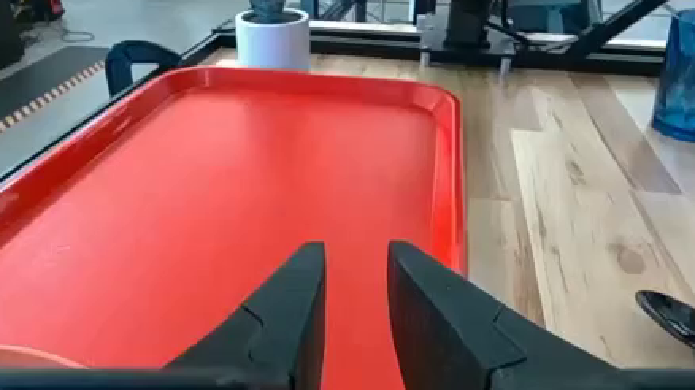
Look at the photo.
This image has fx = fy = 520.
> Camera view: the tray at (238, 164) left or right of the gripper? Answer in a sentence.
The tray at (238, 164) lies to the gripper's left.
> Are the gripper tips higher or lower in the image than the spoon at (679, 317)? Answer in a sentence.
The gripper tips are higher in the image.
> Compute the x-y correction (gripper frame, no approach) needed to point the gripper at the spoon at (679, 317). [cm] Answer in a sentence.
To center the spoon at (679, 317) on the tool axis, the gripper moves 19.4 centimeters to the right and 11.6 centimeters down.
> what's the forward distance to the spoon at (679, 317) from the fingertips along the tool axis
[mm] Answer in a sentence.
The fingertips would draw level with the spoon at (679, 317) after a forward move of 145 millimeters.
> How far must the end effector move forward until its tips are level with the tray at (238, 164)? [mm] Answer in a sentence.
In the pointing direction, the distance still to close between the jaws and the tray at (238, 164) is 357 millimeters.
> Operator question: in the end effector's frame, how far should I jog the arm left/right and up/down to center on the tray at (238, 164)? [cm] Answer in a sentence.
The in-plane displacement from the gripper axis to the tray at (238, 164) amounts to 8.2 centimeters to the left and 9.6 centimeters down.
